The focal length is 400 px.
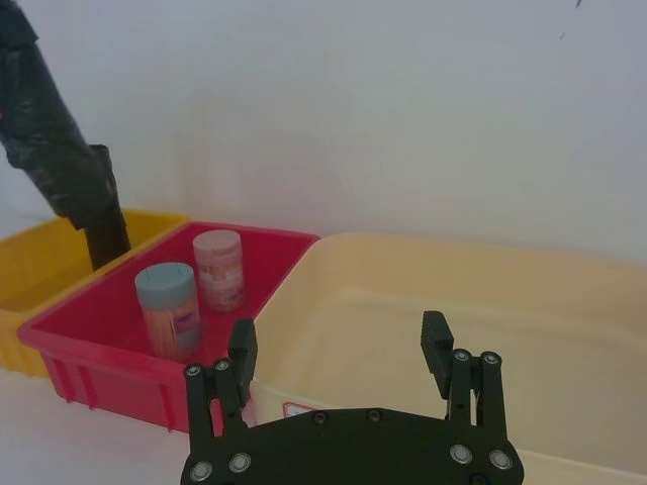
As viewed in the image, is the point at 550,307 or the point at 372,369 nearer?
the point at 372,369

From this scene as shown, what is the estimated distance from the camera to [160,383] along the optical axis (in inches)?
10.34

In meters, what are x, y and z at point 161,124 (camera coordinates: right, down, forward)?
(-0.220, -0.158, 0.530)

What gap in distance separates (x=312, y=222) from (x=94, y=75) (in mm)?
355

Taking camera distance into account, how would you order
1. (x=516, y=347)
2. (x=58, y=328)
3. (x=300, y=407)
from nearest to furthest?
(x=300, y=407) < (x=58, y=328) < (x=516, y=347)

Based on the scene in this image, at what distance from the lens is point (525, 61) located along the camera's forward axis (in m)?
0.362

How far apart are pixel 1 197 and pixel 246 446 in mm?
816

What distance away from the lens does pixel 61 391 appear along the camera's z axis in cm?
31.8

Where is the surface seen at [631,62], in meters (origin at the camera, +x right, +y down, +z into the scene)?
(0.258, -0.153, 0.332)

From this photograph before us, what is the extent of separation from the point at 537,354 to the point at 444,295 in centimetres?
10.6

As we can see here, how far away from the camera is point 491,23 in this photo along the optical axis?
359 millimetres

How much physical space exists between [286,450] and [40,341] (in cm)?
27.1

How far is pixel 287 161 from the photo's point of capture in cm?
49.5

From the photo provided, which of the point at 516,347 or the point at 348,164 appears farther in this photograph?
the point at 348,164

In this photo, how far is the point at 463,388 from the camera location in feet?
0.458

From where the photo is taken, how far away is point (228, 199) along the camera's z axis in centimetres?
54.4

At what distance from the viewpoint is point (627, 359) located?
351 mm
